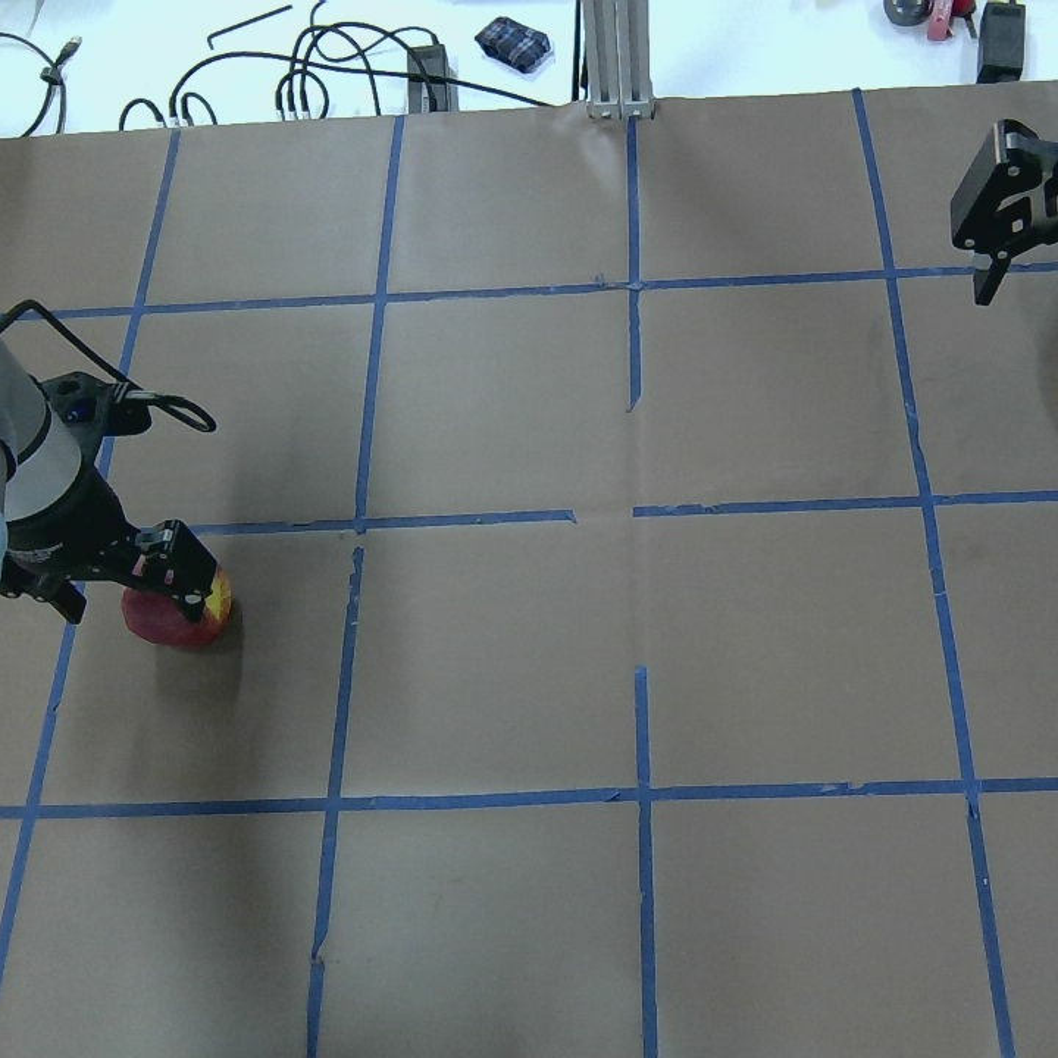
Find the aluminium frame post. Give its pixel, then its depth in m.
(619, 59), 0.999 m
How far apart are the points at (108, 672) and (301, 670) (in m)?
0.167
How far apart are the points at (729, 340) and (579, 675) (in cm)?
34.4
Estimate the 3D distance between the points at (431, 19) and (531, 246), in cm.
45.5
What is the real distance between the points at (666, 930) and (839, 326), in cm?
54.7
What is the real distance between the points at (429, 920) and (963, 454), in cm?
58.0
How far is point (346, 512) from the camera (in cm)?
90.1
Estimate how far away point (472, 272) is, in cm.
99.7
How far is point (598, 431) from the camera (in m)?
0.917
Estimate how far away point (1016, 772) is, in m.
0.776
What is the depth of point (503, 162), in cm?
105.3
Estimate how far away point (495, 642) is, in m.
0.840
